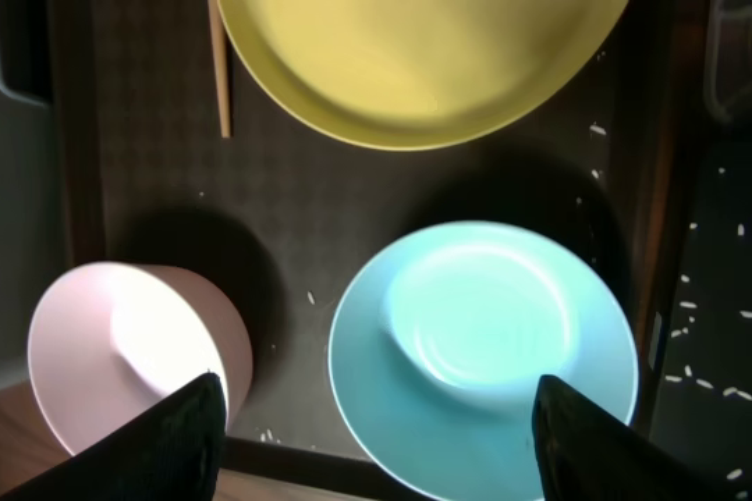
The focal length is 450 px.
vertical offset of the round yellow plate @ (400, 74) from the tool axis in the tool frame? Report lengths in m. 0.058 up
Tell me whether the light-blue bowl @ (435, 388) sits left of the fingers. no
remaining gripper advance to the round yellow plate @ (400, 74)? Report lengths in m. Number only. 0.154
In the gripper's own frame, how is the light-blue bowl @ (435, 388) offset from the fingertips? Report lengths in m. 0.031 right / 0.088 down / 0.107 forward
